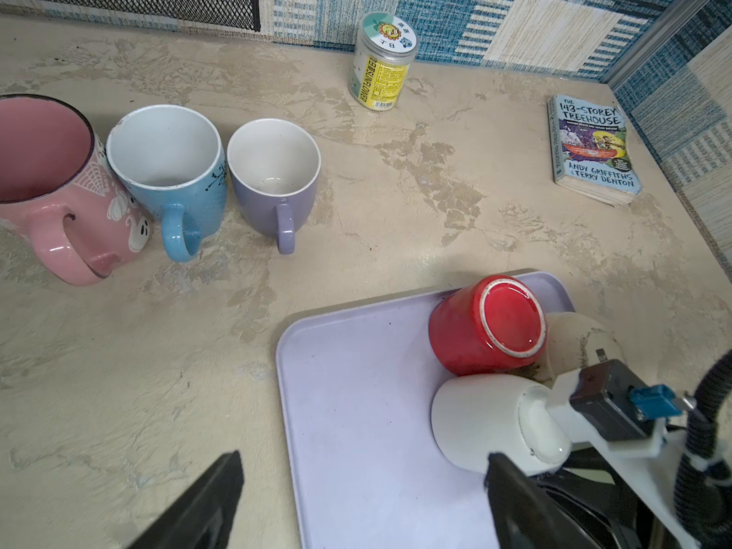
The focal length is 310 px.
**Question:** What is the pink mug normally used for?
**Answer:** Drinking hot beverages

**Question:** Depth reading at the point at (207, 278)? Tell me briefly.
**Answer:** About 31.8 cm from the camera.

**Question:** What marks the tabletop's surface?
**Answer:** Uneven beige-brown patches

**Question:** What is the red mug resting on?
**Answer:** The red mug is on the lilac tray.

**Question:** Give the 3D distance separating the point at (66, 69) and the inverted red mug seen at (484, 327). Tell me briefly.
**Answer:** Best guess: 55.3 cm.

